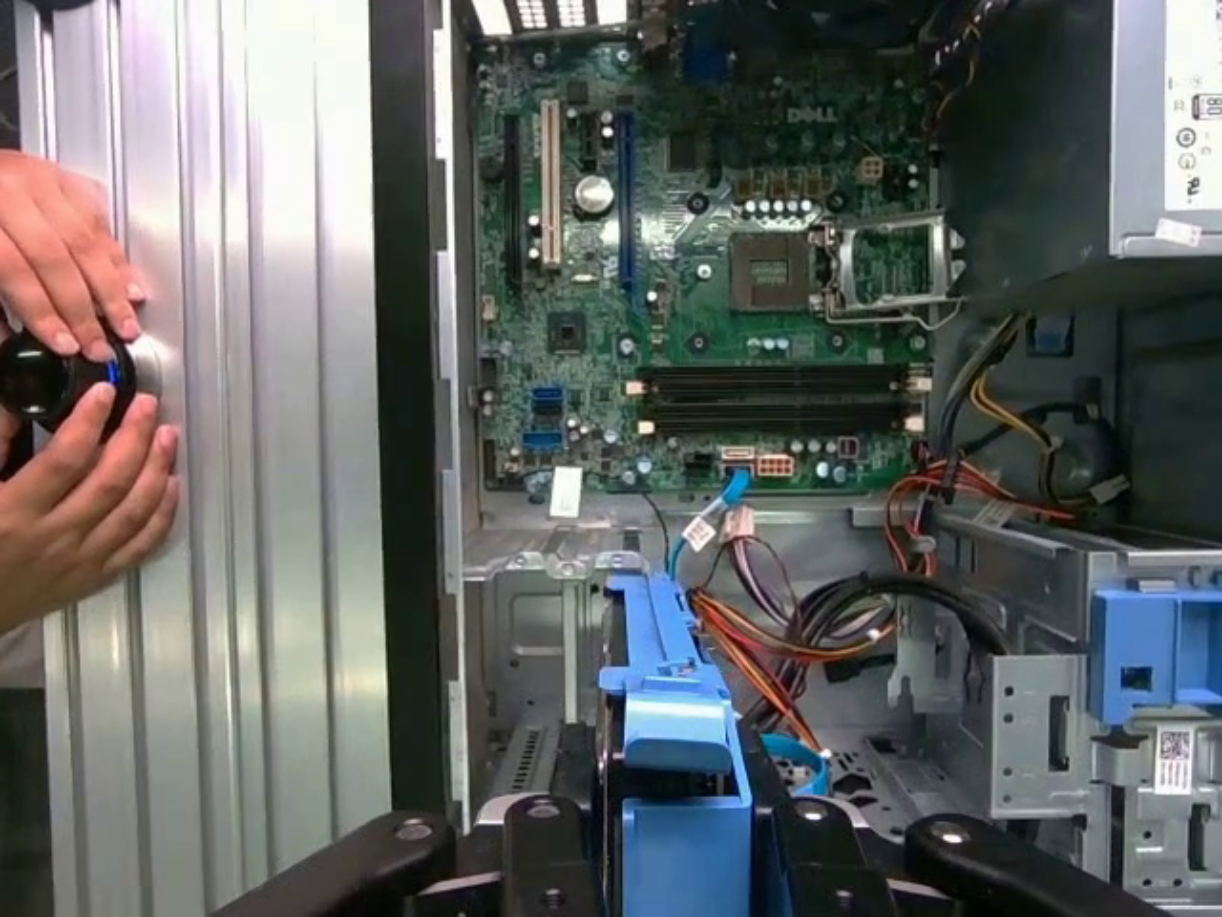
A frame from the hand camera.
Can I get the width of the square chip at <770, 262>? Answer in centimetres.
~4.2 cm

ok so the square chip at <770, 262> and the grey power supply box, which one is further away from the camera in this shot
The square chip

